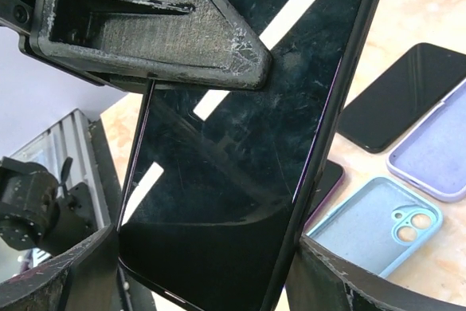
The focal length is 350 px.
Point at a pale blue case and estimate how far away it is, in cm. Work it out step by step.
Pixel: (373, 224)
Opposite edges: (350, 197), (406, 259)
Span in pixels = √((406 - 350)² + (259 - 197)²) = 84 px
Actual span ≈ 7.6 cm
Distance = focal length · actual span / span in pixels = 350 · 7.6 / 84 = 31.7 cm
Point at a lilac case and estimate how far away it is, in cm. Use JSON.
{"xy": [460, 136], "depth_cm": 32.9}
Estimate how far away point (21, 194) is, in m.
0.376
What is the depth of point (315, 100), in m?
0.109
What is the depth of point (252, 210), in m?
0.117
